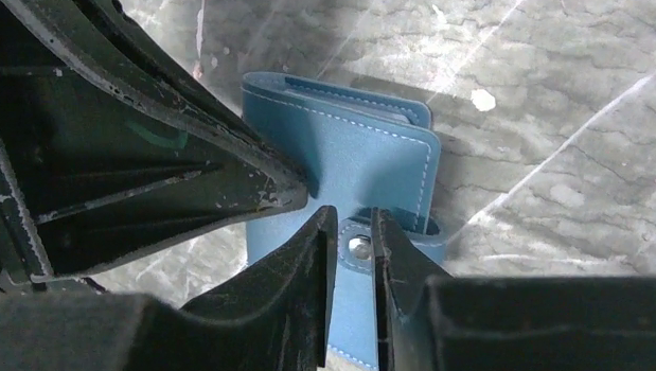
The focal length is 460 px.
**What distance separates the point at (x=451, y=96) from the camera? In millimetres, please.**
145 mm

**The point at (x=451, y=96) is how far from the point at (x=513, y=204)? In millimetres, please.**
41 mm

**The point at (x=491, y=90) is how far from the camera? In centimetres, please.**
13.7 cm

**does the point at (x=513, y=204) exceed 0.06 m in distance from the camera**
yes

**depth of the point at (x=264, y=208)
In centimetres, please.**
16.1 cm

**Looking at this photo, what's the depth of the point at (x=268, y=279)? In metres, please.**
0.091 m

